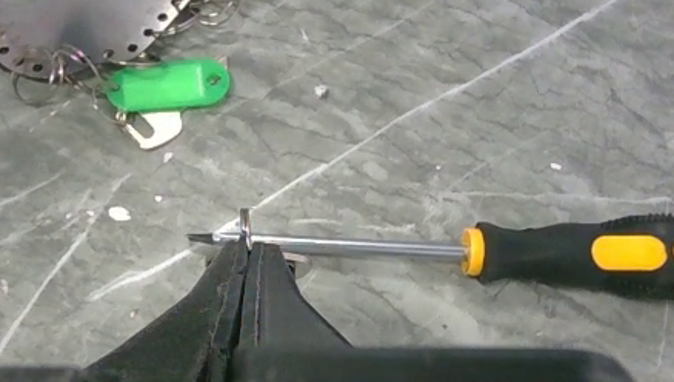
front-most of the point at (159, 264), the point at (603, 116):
the point at (159, 264)
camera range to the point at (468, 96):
11.2 inches
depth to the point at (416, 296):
9.6 inches
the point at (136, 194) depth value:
9.6 inches
